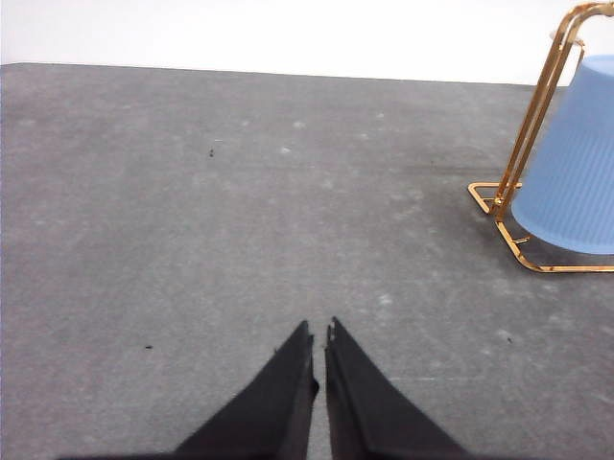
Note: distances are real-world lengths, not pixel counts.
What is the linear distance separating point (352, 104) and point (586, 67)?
14.38 inches

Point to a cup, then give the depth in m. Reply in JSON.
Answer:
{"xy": [574, 172], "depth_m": 0.277}

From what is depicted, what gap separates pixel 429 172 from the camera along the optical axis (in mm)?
454

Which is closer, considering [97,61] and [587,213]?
[587,213]

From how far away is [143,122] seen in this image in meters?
0.51

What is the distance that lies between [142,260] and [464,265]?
0.783 feet

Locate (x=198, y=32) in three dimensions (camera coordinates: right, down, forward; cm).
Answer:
(-17.9, -29.1, 64.6)

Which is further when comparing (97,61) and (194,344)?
(97,61)

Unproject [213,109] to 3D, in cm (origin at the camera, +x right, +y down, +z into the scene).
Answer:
(-13.5, -15.2, 55.5)

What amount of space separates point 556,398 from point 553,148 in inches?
6.16

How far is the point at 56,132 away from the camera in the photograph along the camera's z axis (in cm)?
47.0

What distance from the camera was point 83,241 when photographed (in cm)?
32.5

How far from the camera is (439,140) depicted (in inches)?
20.58

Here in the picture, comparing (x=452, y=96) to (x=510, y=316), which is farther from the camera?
(x=452, y=96)

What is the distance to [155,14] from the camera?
0.63 m

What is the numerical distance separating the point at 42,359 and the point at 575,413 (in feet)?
0.96

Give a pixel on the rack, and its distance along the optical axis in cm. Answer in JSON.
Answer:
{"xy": [530, 125], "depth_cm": 33.6}

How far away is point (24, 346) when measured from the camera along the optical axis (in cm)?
24.9

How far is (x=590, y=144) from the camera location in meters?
0.26
